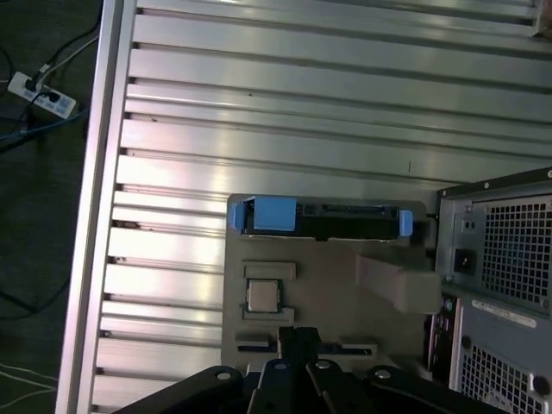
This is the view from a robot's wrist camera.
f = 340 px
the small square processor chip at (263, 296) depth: 356 mm
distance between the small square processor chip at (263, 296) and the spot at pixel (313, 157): 160 mm
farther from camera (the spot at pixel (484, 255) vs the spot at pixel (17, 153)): the spot at pixel (17, 153)
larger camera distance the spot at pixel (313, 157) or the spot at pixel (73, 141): the spot at pixel (73, 141)
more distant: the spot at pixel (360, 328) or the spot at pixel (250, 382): the spot at pixel (360, 328)
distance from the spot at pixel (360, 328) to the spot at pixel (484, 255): 143 mm
